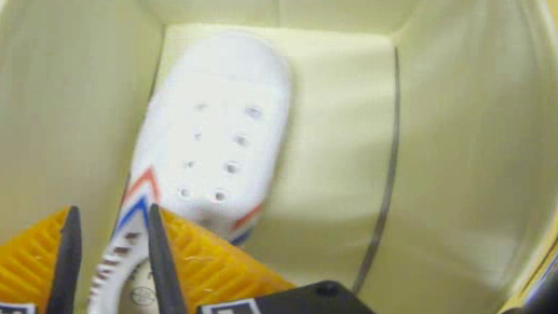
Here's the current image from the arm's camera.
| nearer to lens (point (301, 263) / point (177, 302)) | Point (177, 302) |
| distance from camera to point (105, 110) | 0.19 m |
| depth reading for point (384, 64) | 0.24 m |
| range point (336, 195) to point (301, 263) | 0.06 m |
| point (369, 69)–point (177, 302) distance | 0.21 m |
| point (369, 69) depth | 0.24 m |
